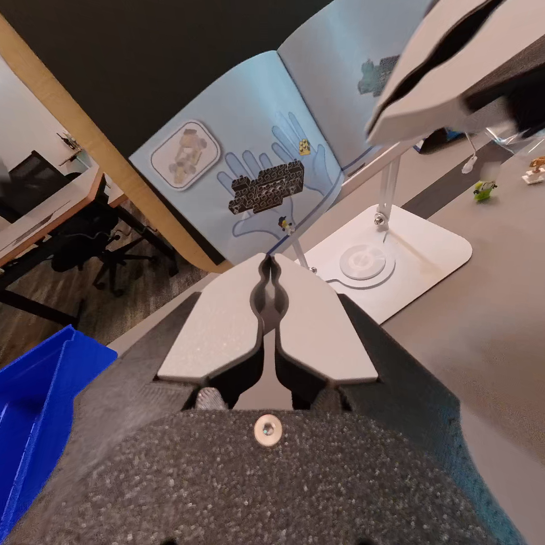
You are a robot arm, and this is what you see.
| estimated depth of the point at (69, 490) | 4.3 centimetres |
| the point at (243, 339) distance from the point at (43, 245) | 178.9 centimetres |
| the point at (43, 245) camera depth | 129.8 centimetres |
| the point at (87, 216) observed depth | 132.5 centimetres |
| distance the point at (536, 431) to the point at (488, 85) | 25.7 centimetres |
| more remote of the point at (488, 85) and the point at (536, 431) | the point at (536, 431) |
